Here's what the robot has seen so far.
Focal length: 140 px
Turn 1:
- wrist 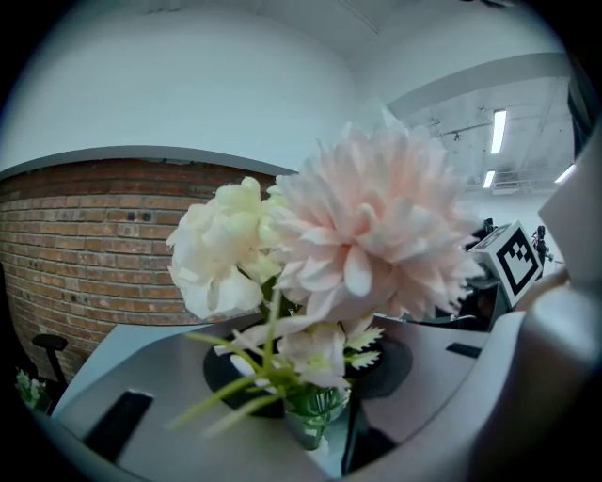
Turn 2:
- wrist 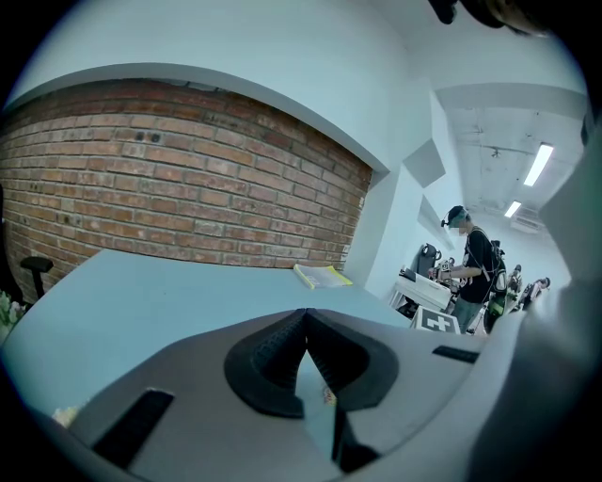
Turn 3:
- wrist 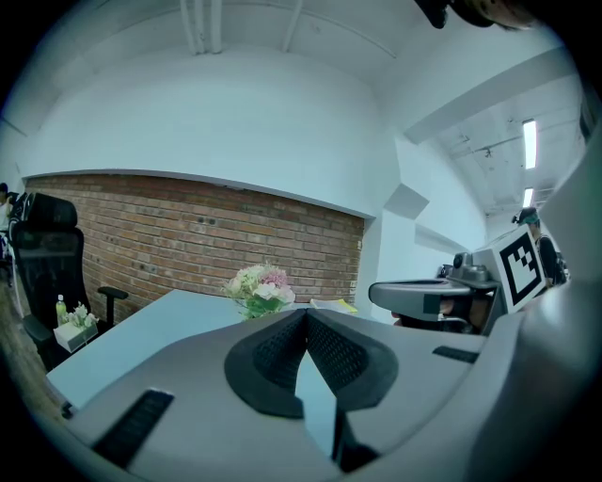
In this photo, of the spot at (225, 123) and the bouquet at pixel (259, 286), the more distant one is the spot at (225, 123).
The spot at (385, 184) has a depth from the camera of 89 cm.
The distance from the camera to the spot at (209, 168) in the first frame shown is 50 cm.
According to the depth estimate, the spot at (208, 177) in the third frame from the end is 50 cm from the camera.
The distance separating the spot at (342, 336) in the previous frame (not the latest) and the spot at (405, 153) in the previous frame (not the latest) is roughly 92 cm.
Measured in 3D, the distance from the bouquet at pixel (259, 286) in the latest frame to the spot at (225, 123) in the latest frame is 97 cm.
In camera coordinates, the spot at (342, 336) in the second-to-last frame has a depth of 7 cm.
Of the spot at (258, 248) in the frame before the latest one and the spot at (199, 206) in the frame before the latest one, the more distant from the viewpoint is the spot at (258, 248) in the frame before the latest one.
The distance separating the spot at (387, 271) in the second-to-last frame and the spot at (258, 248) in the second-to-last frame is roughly 80 cm.
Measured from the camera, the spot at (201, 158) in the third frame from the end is 42 cm away.
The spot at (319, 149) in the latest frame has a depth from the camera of 84 cm.
